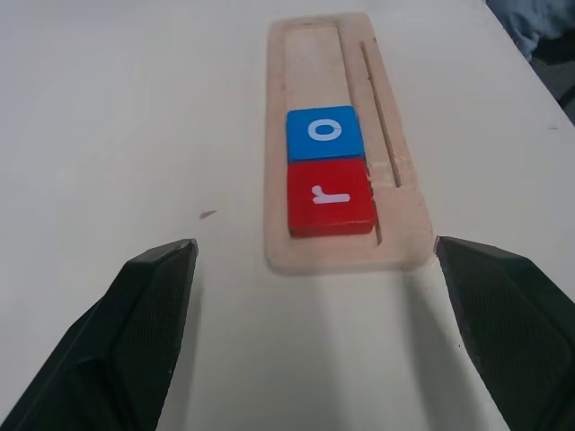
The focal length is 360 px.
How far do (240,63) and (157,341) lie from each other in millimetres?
160

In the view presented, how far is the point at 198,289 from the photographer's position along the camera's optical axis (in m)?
0.12

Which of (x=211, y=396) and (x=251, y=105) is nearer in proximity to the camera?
(x=211, y=396)

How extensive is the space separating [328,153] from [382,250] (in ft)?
0.14

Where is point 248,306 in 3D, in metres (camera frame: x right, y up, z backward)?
(-0.013, -0.029, -0.115)

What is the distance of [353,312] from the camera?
112 mm

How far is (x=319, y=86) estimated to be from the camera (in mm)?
174

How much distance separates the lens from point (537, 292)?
0.07 metres

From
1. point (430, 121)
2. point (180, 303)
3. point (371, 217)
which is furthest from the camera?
point (430, 121)

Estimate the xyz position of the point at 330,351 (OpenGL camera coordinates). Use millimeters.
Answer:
(13, -40, -106)

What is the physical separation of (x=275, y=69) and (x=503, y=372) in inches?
6.53

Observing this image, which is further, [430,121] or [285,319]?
[430,121]

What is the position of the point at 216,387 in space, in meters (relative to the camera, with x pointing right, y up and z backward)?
(-0.020, -0.049, -0.101)

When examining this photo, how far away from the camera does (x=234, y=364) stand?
10.5 centimetres

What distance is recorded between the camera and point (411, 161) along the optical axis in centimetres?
14.1

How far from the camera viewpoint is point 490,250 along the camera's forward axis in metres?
0.09

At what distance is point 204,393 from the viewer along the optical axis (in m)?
0.10

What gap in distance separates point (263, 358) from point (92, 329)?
0.185 ft

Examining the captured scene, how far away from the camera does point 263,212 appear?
0.14 meters

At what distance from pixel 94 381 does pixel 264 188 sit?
0.312 feet

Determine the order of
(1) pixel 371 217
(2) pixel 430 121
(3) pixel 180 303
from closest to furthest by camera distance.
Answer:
(3) pixel 180 303, (1) pixel 371 217, (2) pixel 430 121

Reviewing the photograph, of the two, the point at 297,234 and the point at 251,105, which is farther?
the point at 251,105

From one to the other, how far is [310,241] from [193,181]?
0.06 meters
